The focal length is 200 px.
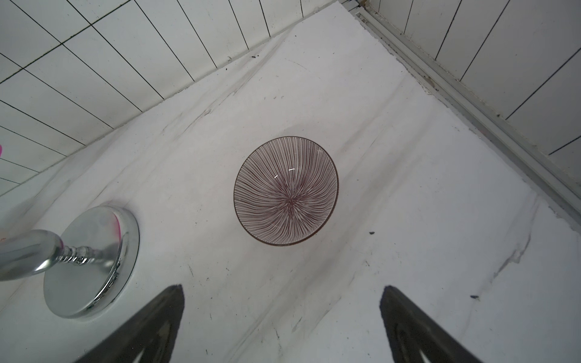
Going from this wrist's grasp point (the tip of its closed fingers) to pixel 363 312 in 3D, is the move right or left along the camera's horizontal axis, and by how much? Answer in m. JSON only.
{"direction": "right", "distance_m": 0.080}

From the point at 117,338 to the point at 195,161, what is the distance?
0.301m

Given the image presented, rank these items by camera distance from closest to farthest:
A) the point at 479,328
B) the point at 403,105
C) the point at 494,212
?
the point at 479,328
the point at 494,212
the point at 403,105

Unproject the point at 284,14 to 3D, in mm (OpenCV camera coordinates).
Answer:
(5, -305, 398)

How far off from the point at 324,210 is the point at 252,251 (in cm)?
10.6

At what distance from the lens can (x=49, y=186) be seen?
0.428 metres

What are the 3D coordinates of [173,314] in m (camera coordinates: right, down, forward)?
(-0.046, 0.053, 0.086)

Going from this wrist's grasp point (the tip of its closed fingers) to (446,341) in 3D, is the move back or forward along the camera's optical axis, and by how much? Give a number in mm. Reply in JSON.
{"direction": "back", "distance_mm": 32}

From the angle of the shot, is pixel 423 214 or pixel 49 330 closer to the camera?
pixel 423 214

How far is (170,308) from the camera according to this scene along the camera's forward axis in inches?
3.29

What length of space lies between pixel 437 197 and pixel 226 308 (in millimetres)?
266

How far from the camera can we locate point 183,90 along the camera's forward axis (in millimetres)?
423

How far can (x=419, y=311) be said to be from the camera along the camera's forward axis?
0.075m

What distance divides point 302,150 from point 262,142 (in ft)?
0.323

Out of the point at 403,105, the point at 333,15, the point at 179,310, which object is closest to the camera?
the point at 179,310

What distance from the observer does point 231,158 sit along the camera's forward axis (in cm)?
32.0

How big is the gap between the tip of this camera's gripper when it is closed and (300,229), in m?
0.133

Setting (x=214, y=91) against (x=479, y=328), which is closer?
(x=479, y=328)

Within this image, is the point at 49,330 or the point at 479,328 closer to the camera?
the point at 479,328

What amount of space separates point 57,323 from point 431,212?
1.696 feet

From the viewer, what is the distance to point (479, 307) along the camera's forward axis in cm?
18.1

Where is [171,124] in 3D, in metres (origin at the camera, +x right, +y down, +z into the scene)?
(-0.214, -0.101, 0.392)

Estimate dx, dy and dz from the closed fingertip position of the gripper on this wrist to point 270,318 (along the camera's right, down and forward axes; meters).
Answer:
(-0.014, 0.090, 0.127)

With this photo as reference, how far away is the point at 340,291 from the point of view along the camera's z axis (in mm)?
214

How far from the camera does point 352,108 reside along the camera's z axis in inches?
11.60

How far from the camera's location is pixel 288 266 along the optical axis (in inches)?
9.34

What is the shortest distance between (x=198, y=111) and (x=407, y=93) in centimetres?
34.9
